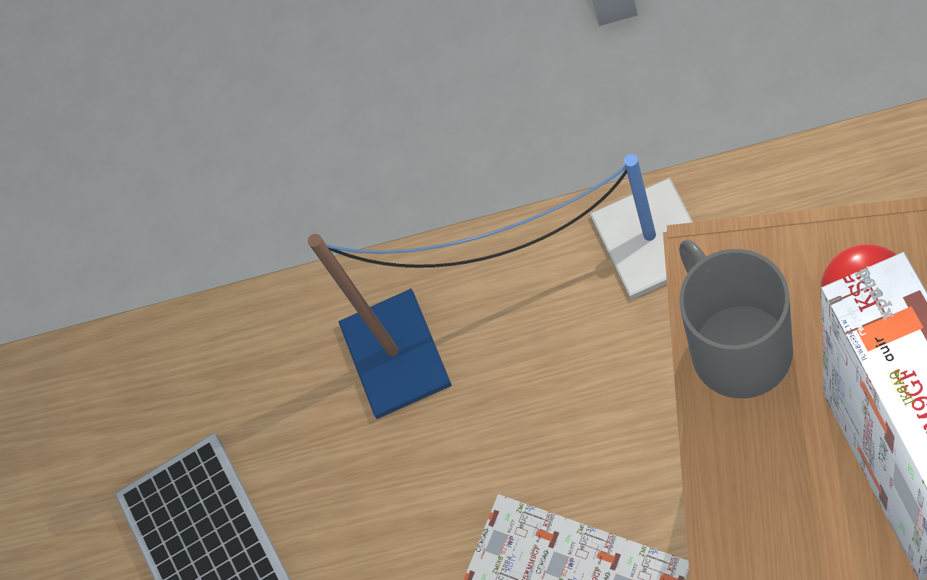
What's the camera's distance to the mug near <736, 315>?
a: 8.6 feet
b: 5.9 feet
c: 4.1 feet
Answer: c
Of the two, pixel <801, 391> and pixel <241, 523>, which one is farther back?
a: pixel <241, 523>
b: pixel <801, 391>
Answer: a
Can you tell how much farther the camera is from pixel <201, 523> than from pixel <728, 396>?
a: 1.7 feet
b: 0.9 feet
Answer: a
Could you estimate how far pixel <161, 120> is from the camera?
a: 8.9 feet
b: 5.9 feet
Answer: a
Depth-wise, pixel <346, 343> or pixel <804, 23>: which comes first?
a: pixel <804, 23>
b: pixel <346, 343>
Answer: b
Estimate the real-world distance between the mug near <736, 315> and pixel <201, 523>.
a: 6.1 feet
b: 9.7 feet
c: 2.4 feet
d: 3.8 feet
Answer: c
